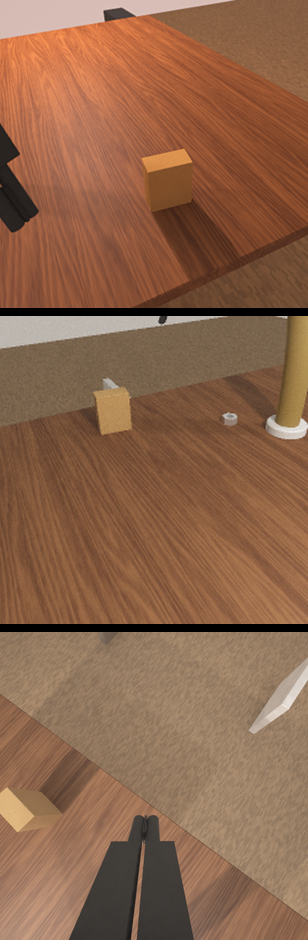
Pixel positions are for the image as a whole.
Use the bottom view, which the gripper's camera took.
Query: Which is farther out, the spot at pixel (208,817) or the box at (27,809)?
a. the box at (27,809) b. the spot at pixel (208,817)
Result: b
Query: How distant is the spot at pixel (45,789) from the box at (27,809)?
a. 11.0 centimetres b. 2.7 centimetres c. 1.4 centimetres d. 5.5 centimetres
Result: a
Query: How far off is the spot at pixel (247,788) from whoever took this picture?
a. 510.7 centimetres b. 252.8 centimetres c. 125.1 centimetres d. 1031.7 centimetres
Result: c
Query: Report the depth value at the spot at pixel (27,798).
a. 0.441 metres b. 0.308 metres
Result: b
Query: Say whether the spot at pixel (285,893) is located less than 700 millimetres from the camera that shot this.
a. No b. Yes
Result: a
